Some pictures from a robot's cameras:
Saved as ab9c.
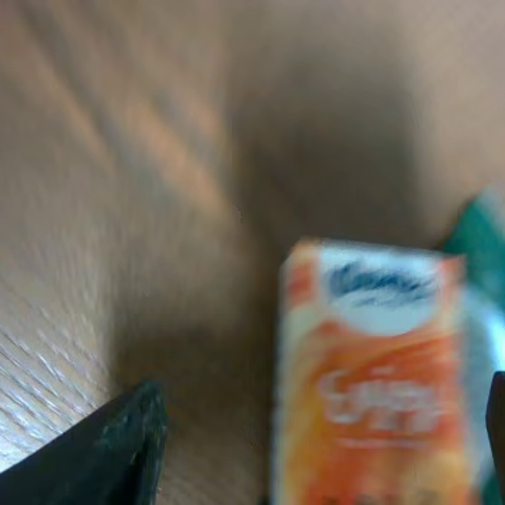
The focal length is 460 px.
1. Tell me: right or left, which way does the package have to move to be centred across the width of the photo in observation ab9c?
left
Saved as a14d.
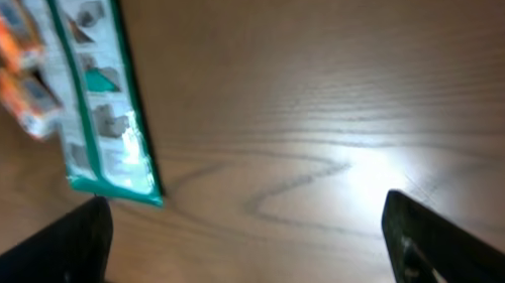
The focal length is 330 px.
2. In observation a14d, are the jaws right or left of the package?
right
